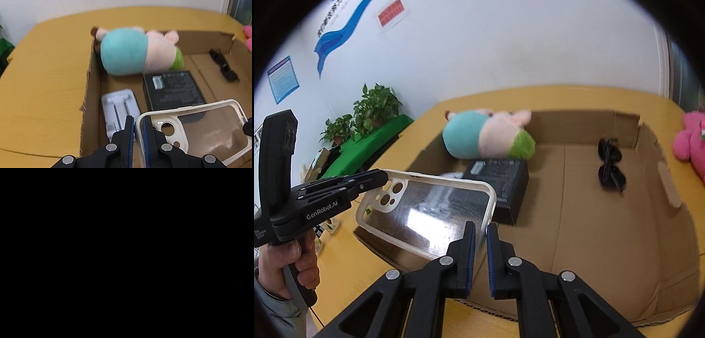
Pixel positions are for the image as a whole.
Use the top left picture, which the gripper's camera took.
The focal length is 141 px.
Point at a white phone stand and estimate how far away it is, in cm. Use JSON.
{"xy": [119, 110], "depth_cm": 24.7}
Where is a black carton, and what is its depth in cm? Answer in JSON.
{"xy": [173, 90], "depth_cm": 24.9}
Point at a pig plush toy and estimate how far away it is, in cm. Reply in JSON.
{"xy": [134, 53], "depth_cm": 26.9}
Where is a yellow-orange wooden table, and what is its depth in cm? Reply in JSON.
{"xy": [24, 99], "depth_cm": 28.8}
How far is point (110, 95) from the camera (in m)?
0.271
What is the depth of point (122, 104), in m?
0.256
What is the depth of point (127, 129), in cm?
10.1
